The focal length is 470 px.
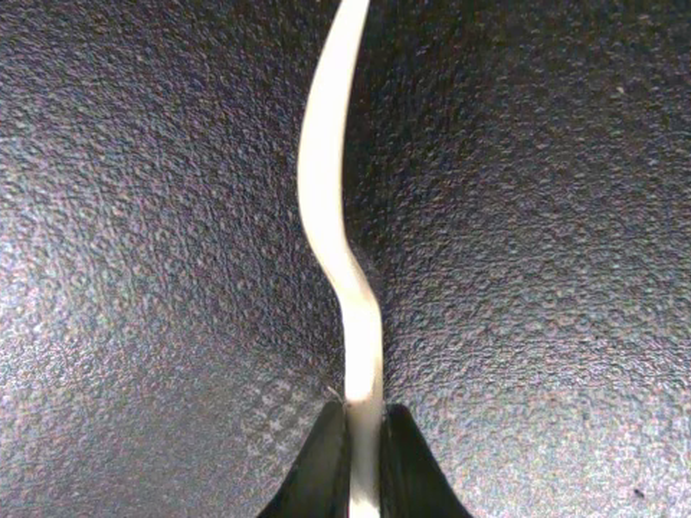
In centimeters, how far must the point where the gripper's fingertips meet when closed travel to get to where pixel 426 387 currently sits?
1.5

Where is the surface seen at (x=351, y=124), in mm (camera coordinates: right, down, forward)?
(1, -24, 83)

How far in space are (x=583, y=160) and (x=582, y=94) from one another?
1.1 centimetres

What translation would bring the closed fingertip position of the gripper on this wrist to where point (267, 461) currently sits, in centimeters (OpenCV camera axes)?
(-2.1, 1.0, 0.9)

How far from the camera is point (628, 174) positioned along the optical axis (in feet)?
0.267

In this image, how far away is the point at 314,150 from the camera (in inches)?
3.33

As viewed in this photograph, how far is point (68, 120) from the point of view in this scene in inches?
3.42

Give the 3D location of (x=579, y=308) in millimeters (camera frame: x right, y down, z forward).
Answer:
(46, 10, 89)

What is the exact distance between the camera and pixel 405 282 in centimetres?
9.0

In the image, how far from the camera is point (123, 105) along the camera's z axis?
0.280 feet

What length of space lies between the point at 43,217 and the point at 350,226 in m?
0.060

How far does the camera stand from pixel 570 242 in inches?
3.38

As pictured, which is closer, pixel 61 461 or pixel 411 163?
pixel 411 163

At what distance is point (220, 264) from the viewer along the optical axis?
9.2cm

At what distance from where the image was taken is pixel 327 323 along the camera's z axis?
0.094m

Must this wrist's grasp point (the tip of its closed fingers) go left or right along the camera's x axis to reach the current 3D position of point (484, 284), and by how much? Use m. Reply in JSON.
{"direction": "right", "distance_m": 0.023}

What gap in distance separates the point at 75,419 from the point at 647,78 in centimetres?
13.2

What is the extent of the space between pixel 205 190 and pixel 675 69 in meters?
0.085

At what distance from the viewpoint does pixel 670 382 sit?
9.2 cm

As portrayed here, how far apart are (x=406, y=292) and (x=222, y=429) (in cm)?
5.0

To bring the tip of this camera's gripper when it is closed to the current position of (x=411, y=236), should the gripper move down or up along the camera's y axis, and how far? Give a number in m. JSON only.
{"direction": "up", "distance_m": 0.039}

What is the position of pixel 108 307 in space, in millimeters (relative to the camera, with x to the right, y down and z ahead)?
(-48, 10, 97)

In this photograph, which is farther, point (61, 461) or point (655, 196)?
point (61, 461)

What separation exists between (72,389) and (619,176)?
0.387 ft
